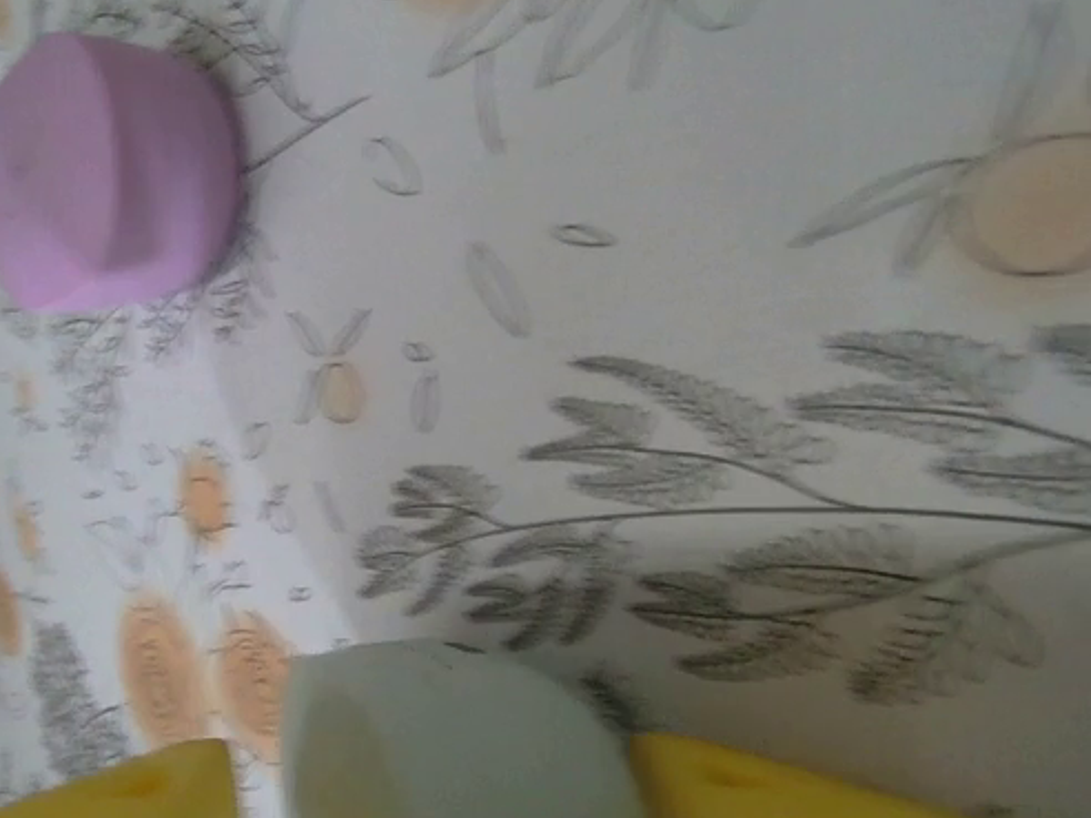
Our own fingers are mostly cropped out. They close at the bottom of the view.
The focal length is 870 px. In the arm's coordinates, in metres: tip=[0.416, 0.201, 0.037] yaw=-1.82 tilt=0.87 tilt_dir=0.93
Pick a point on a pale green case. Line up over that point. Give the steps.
Pale green case: pixel (460, 763)
Going straight down, the gripper lands at: (434, 781)
Gap right in the picture ~ 0.009 m
Gap up in the picture ~ 0.008 m
Picture right, in the arm's axes = (cos(yaw), sin(yaw)) = (cos(-1.82), sin(-1.82)) = (-0.247, -0.969)
Picture up, in the arm's axes = (-sin(yaw), cos(yaw)) = (0.969, -0.247)
Move = gap right * picture right + gap up * picture up = 0.009 * (-0.247, -0.969) + 0.008 * (0.969, -0.247) = (0.006, -0.011) m
Target = tip + move = (0.416, 0.201) + (0.006, -0.011) = (0.422, 0.190) m
Length of the move = sqrt(0.006**2 + (-0.011)**2) = 0.013 m
Lined up already (within 0.02 m)? 0.013 < 0.02, so yes
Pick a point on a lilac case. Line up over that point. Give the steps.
Lilac case: pixel (107, 165)
Going straight down, the gripper lands at: (434, 781)
Gap right in the picture ~ -0.059 m
Gap up in the picture ~ 0.072 m
Picture right, in the arm's axes = (cos(yaw), sin(yaw)) = (cos(-1.82), sin(-1.82)) = (-0.247, -0.969)
Picture up, in the arm's axes = (-sin(yaw), cos(yaw)) = (0.969, -0.247)
Move = gap right * picture right + gap up * picture up = -0.059 * (-0.247, -0.969) + 0.072 * (0.969, -0.247) = (0.084, 0.039) m
Target = tip + move = (0.416, 0.201) + (0.084, 0.039) = (0.500, 0.240) m
Length of the move = sqrt(0.084**2 + 0.039**2) = 0.093 m
Lined up already (within 0.02 m)? 0.093 >= 0.02, so no
